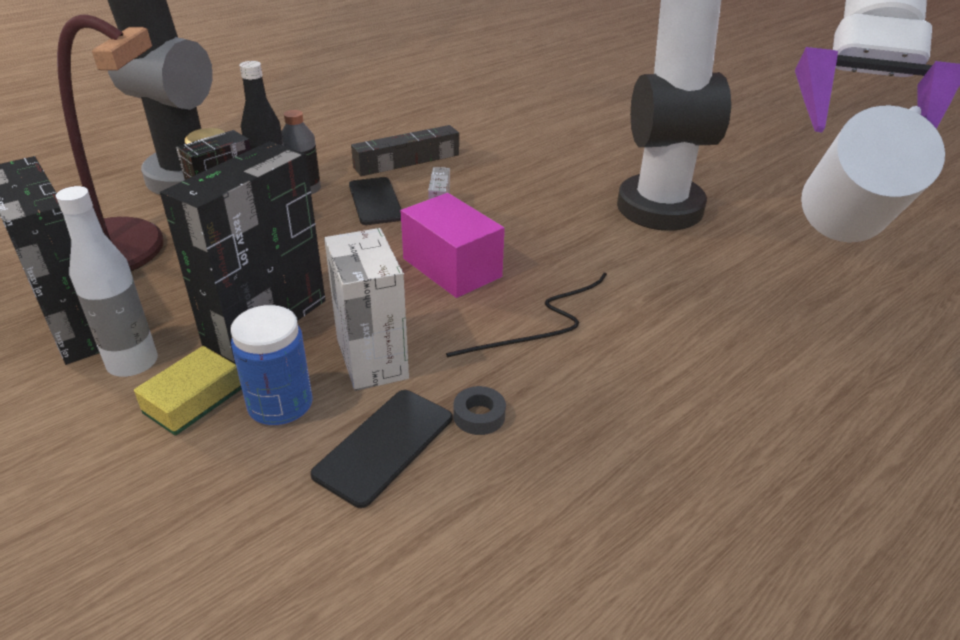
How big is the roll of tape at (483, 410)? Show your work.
Actual span ≈ 5.8 cm
Opposite edges: (453, 410), (505, 410)
Span in pixels = 505 - 453 = 52 px
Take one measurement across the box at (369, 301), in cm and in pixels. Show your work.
Actual span ≈ 18.2 cm
Opposite edges: (360, 231), (380, 384)
Span in pixels = sqrt((380 - 360)^2 + (384 - 231)^2) = 154 px
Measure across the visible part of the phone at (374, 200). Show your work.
Actual span ≈ 6.9 cm
Opposite edges: (354, 203), (396, 198)
Span in pixels = sqrt((396 - 354)^2 + (203 - 198)^2) = 42 px
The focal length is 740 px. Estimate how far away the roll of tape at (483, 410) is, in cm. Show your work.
Depth = focal length * actual span / span in pixels = 740 * 5.8 / 52 = 82.5 cm
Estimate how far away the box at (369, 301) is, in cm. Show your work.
Depth = focal length * actual span / span in pixels = 740 * 18.2 / 154 = 87.5 cm
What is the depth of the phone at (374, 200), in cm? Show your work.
Depth = focal length * actual span / span in pixels = 740 * 6.9 / 42 = 121.6 cm
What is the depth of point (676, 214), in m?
1.161
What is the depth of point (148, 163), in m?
1.257
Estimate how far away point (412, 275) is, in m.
1.068
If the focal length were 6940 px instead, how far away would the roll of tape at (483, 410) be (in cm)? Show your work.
Depth = focal length * actual span / span in pixels = 6940 * 5.8 / 52 = 774.1 cm
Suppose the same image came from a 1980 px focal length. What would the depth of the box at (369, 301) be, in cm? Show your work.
Depth = focal length * actual span / span in pixels = 1980 * 18.2 / 154 = 234.0 cm
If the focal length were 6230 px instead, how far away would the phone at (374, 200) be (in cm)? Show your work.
Depth = focal length * actual span / span in pixels = 6230 * 6.9 / 42 = 1023.5 cm
